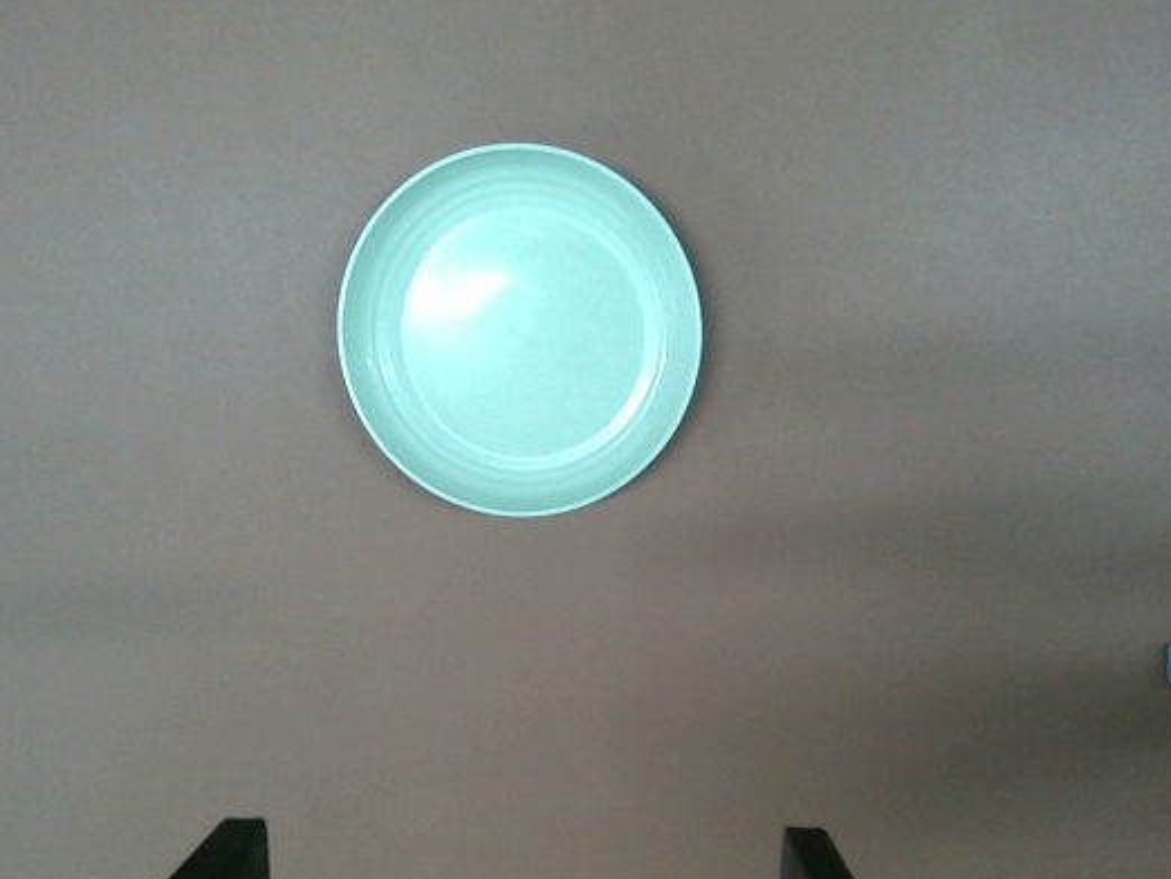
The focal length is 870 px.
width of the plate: 19.9 cm
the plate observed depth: 49.4 cm
